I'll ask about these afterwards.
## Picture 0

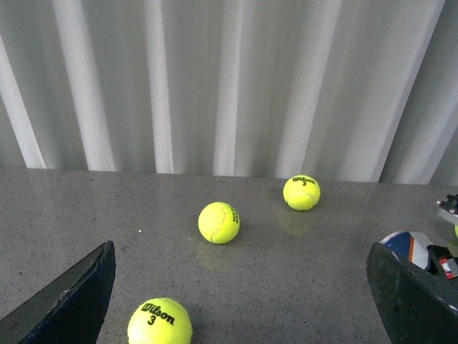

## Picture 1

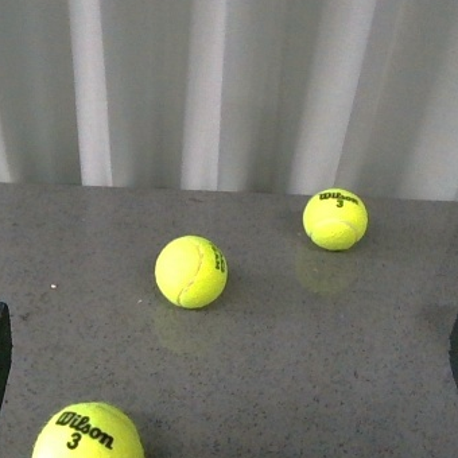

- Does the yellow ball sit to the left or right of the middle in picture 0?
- Left
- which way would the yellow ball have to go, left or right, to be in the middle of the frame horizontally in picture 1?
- Right
